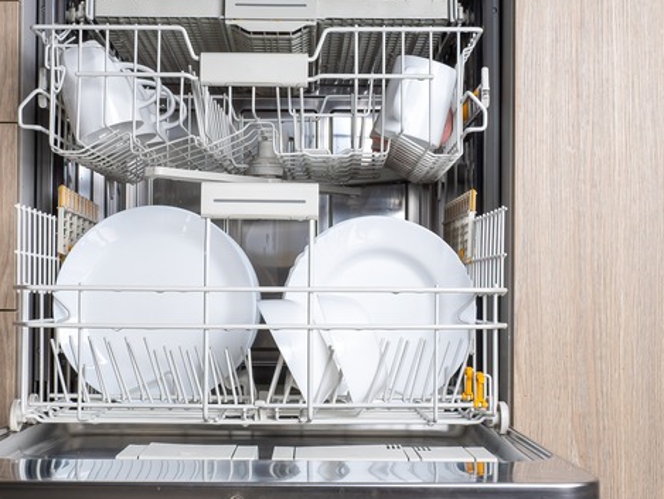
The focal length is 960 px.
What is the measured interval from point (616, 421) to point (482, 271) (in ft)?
0.76

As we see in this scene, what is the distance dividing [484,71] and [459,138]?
0.34ft

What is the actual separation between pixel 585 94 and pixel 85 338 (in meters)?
0.68

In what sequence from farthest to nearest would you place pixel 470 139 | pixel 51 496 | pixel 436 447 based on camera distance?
pixel 470 139 → pixel 436 447 → pixel 51 496

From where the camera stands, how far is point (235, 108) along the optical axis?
1.43m

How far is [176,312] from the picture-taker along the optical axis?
1.25 meters

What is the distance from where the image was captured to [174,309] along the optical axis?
1.25m

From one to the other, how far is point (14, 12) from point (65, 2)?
3.8 inches

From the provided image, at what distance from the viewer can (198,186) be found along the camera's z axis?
1.46 m

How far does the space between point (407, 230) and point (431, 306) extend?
10 cm

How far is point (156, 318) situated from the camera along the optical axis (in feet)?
4.08

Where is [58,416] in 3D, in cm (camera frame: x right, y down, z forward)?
(-30, 18, 106)

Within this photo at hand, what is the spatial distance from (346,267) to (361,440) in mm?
243

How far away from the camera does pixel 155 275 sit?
49.2 inches

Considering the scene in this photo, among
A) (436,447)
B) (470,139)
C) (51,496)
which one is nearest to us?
(51,496)

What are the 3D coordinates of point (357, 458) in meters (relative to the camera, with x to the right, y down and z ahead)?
(0.02, 0.19, 0.90)

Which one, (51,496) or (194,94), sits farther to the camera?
(194,94)

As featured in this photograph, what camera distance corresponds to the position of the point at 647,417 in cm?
115

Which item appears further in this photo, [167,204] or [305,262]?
[167,204]

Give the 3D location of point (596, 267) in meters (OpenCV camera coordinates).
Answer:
(0.31, 0.02, 1.16)

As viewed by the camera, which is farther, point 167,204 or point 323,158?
point 167,204

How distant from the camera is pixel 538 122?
1166 mm

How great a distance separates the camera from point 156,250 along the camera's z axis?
4.12 feet
